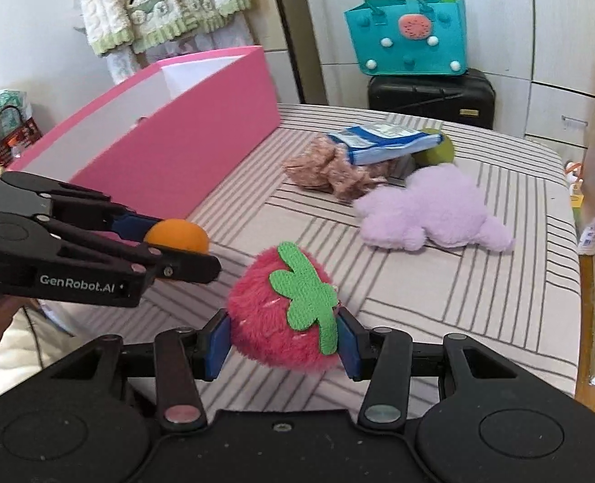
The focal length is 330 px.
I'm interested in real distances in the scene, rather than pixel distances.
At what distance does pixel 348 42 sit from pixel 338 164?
90.7cm

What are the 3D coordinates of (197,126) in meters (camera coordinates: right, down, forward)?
(-0.095, -0.110, 0.303)

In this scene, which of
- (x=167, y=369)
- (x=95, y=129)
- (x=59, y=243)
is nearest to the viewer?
(x=167, y=369)

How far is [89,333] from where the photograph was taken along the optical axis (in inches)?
9.43

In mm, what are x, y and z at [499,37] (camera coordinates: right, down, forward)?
(590, -582, 716)

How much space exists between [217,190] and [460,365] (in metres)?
0.312

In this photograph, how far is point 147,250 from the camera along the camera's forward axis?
0.161 metres

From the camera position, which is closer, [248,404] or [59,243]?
[59,243]

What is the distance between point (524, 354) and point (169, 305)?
0.845 feet

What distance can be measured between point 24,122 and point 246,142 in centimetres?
123.3

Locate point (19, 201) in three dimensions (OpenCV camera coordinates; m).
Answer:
(-0.148, -0.022, 0.136)

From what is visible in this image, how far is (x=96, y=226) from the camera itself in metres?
0.195

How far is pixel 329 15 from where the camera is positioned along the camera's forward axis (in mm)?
894

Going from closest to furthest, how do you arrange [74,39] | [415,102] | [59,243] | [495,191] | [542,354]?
[59,243] → [542,354] → [495,191] → [415,102] → [74,39]

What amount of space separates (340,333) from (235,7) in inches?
46.35

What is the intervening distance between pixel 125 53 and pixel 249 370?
103.3cm

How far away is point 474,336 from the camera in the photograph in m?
0.189

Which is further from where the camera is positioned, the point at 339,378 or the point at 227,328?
the point at 339,378

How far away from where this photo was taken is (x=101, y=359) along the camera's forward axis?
0.241 ft

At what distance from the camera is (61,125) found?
336 millimetres

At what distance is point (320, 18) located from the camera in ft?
3.001

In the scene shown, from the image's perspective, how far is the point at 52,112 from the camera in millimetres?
1133
